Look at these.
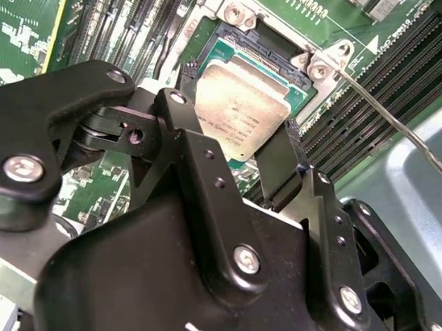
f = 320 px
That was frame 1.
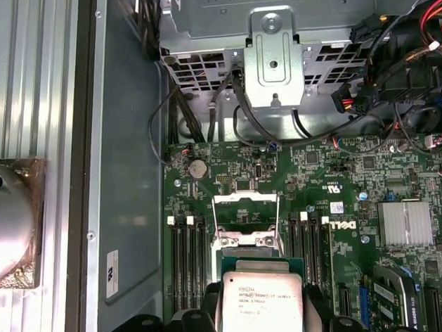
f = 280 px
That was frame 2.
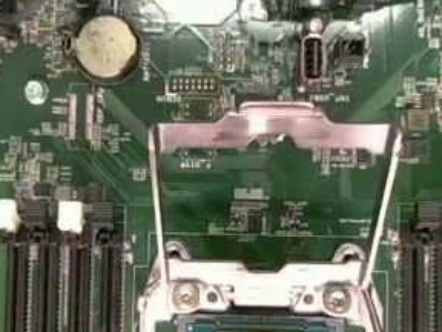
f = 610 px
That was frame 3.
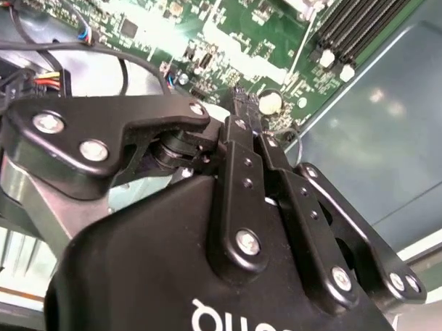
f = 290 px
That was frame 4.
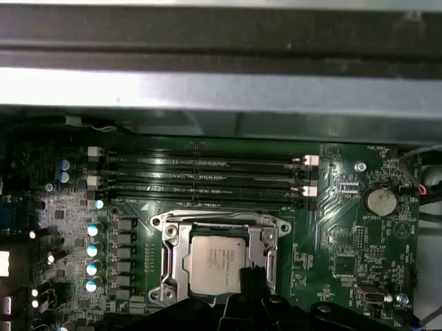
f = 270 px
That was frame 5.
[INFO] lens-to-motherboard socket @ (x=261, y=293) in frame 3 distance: 0.185 m
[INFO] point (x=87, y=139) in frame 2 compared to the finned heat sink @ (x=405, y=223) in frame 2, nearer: point (x=87, y=139) in frame 2
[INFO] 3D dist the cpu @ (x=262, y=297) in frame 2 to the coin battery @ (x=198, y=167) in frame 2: 0.182 m
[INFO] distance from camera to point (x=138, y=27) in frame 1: 0.138 m
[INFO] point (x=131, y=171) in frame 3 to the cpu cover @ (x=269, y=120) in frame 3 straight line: 0.067 m
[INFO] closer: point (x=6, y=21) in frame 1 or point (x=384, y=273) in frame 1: point (x=384, y=273) in frame 1
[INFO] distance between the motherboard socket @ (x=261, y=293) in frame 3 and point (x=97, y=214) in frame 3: 0.055 m
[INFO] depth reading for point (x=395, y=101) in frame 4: 0.182 m
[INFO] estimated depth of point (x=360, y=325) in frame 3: 0.189 m
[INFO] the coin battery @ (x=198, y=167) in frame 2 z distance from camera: 0.303 m
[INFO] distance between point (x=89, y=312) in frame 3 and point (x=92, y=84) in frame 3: 0.074 m
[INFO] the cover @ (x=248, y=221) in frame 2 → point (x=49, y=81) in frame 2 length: 0.316 m
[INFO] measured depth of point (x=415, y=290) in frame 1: 0.097 m
